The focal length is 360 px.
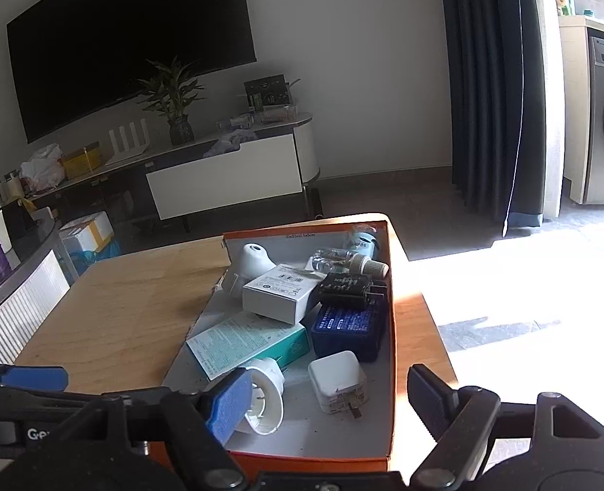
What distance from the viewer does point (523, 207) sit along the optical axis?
111.8 centimetres

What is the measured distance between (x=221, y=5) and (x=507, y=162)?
1334 millimetres

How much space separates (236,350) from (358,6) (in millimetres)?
1595

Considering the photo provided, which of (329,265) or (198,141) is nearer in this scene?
(329,265)

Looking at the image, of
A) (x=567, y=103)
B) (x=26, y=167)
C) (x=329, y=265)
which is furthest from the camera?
(x=26, y=167)

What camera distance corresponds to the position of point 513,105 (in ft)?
3.204

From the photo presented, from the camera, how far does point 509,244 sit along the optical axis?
3.678 ft

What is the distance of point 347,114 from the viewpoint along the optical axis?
5.284 feet

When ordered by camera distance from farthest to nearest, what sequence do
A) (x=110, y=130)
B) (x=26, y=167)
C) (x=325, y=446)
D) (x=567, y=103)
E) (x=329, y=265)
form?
(x=110, y=130)
(x=26, y=167)
(x=567, y=103)
(x=329, y=265)
(x=325, y=446)

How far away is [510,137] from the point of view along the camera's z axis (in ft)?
3.394

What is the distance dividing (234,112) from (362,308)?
59.10 inches

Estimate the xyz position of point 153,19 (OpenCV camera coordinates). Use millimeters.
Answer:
(-686, -1046, 1327)

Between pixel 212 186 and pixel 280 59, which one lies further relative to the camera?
pixel 280 59

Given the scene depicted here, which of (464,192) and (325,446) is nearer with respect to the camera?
(325,446)

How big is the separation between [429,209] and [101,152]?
5.315 ft

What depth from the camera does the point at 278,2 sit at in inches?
53.91

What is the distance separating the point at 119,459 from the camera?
5.4 cm

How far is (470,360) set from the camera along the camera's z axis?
0.736 m

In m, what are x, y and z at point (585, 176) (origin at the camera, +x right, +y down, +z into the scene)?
(1.216, -0.346, 1.218)

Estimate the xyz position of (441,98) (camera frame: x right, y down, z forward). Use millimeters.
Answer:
(631, -705, 1520)

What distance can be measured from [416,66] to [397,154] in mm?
448

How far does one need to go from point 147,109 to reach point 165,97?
99mm

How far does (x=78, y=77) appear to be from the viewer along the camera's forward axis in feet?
4.695
